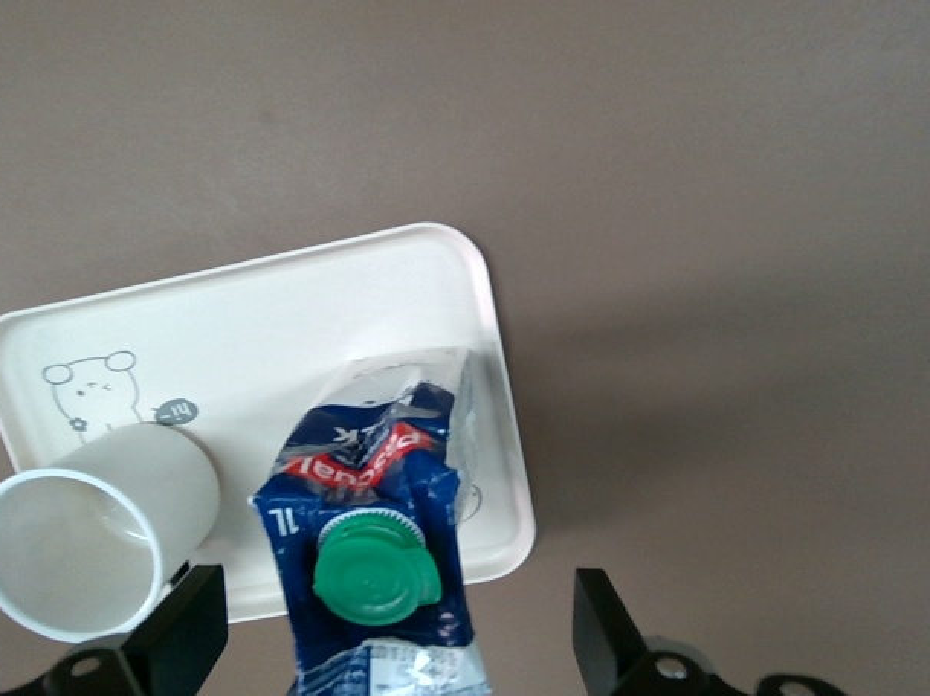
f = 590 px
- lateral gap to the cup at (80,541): left by 20.4 centimeters
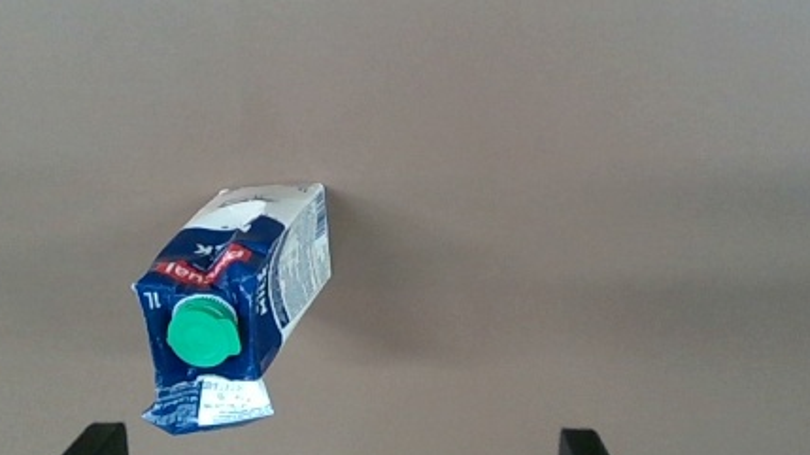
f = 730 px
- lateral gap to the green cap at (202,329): left by 7.7 centimeters
